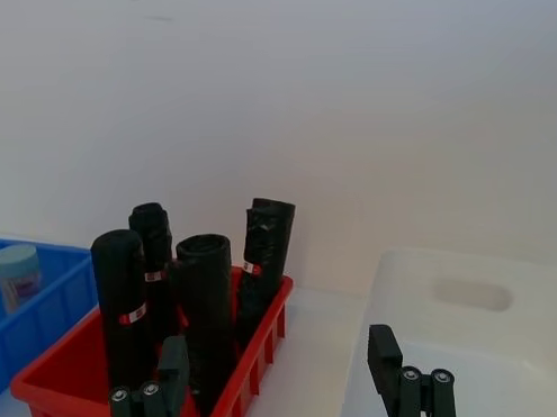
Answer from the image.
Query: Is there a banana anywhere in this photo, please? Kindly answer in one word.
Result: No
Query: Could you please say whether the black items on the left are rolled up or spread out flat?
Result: They are rolled up.
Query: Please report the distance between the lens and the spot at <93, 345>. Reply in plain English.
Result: 42.7 cm from the camera.
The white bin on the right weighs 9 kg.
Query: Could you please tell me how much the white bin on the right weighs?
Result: It weighs 9 kg.
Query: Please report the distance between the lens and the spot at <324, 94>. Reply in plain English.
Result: Depth: 51.6 cm.
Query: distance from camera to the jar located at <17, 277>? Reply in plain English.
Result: 50.9 cm.
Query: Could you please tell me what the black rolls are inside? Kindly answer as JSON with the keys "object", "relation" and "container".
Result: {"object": "black rolls", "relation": "in", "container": "red basket"}
